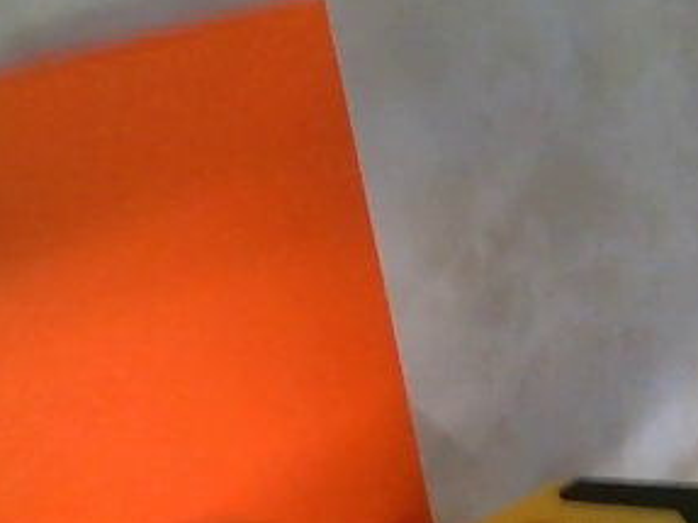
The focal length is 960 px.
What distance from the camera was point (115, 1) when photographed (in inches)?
6.27

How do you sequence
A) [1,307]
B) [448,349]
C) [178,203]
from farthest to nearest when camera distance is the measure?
[448,349]
[178,203]
[1,307]

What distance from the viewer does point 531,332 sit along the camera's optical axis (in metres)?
0.231

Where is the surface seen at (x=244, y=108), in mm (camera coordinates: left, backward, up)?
(18, -175, 26)

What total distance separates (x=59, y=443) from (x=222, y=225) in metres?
0.047

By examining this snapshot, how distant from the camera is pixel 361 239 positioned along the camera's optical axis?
19.3 centimetres

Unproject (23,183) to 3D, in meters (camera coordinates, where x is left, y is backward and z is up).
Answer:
(0.048, -0.148, 0.011)

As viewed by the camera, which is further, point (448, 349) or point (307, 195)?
point (448, 349)

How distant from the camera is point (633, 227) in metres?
0.261

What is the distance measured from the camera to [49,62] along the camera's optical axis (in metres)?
0.152

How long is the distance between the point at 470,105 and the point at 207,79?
6.9 cm

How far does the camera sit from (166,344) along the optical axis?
0.163 meters

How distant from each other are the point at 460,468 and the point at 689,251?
0.372 feet

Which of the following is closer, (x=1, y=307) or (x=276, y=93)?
(x=1, y=307)

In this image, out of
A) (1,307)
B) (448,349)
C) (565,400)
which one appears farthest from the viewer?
(565,400)

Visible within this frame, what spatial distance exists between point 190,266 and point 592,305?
0.122 metres

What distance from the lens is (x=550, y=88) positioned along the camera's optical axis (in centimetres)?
23.6

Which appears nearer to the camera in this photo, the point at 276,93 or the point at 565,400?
the point at 276,93

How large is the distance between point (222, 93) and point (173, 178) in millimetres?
18

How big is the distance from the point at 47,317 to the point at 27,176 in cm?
2.1

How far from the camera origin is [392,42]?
20.0 cm

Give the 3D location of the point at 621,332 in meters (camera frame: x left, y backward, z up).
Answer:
(-0.075, -0.258, -0.019)

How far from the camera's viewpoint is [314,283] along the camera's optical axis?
0.605 ft
